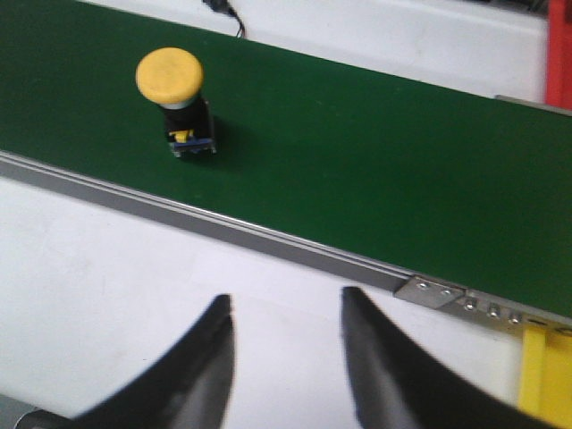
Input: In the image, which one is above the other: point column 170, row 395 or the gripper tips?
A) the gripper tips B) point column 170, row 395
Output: A) the gripper tips
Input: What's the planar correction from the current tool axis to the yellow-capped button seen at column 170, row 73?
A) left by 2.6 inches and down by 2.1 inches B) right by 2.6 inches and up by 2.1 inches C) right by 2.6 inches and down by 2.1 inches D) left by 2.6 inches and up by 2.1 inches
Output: D) left by 2.6 inches and up by 2.1 inches
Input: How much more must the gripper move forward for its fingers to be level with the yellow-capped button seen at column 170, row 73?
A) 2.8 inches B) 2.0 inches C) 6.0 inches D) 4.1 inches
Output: C) 6.0 inches
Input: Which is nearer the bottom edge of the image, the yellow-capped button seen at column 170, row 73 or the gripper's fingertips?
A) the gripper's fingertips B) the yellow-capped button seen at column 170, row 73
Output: A) the gripper's fingertips
